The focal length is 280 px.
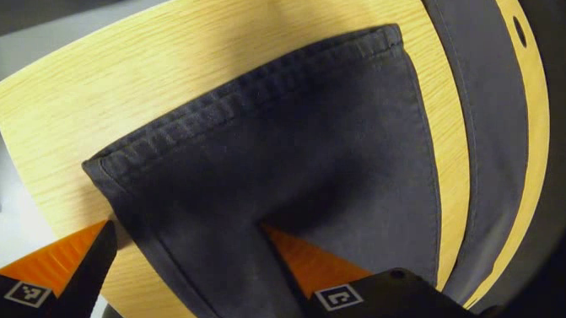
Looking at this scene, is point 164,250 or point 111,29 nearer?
point 111,29

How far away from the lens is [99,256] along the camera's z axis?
101 millimetres

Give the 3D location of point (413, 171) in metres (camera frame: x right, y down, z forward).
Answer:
(0.101, 0.014, 0.188)

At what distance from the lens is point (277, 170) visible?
0.482 feet

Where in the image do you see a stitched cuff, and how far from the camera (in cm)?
(237,99), 13.1 cm

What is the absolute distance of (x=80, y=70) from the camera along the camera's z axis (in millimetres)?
101

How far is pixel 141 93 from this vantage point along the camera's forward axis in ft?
0.380

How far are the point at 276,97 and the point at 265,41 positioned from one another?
1.37 inches

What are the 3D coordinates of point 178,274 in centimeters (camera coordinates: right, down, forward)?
(-5.5, 8.2, 14.2)

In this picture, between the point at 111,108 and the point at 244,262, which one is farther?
the point at 244,262

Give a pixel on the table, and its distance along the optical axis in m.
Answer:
(120, 86), 0.111 m

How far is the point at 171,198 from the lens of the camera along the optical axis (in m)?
0.131

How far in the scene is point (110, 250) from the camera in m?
0.117

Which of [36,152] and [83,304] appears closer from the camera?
[83,304]

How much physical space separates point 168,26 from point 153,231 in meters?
0.127

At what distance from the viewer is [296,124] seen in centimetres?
14.5

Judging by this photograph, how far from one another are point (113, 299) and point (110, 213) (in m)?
0.086

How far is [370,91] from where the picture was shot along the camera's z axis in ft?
0.521

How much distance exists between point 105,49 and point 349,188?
168mm
